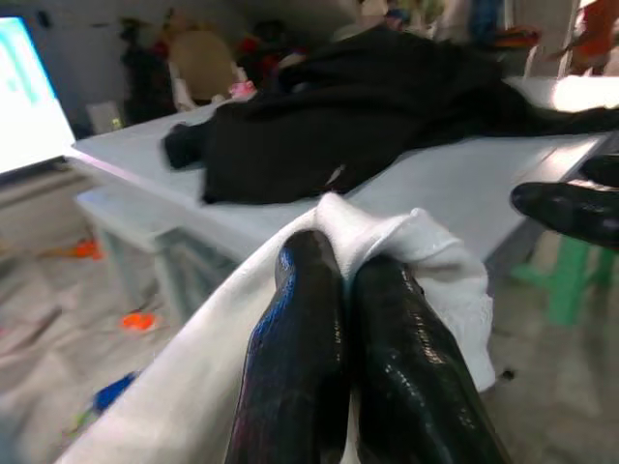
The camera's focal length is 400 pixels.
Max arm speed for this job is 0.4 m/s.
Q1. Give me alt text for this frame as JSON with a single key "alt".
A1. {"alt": "Wrist camera view of black gripper fingers and white fabric in front of a table with dark clothing on it"}

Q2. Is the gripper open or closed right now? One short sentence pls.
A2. The gripper is closed on some fabric.

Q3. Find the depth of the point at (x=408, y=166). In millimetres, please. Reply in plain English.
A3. The camera is 473 mm from the point at (x=408, y=166).

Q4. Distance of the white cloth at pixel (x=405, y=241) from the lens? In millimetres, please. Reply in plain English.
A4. Maybe 82 mm.

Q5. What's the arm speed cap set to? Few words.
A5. 0.4 m/s max

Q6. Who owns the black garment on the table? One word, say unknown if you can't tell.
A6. Unknown

